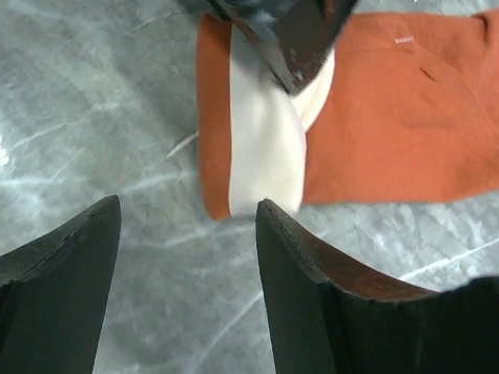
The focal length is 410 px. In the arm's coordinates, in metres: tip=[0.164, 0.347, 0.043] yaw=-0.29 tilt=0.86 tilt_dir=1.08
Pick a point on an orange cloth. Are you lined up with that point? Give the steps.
Orange cloth: pixel (421, 122)
Spot straight below the gripper: (171, 196)
Error right in the picture ≈ 0.123 m
Error up in the picture ≈ 0.033 m
Picture right, in the arm's axes = (cos(yaw), sin(yaw)) = (cos(-0.29), sin(-0.29)) = (0.958, -0.286)
Picture up, in the arm's axes = (-sin(yaw), cos(yaw)) = (0.286, 0.958)
Move = error right · picture right + error up · picture up = 0.123 · (0.958, -0.286) + 0.033 · (0.286, 0.958) = (0.127, -0.004) m
Goal = tip + move = (0.164, 0.347) + (0.127, -0.004) = (0.291, 0.343) m
Length of the move = √(0.127² + (-0.004)²) = 0.127 m
Lined up (within 0.02 m)? 0.127 ≥ 0.02, so no
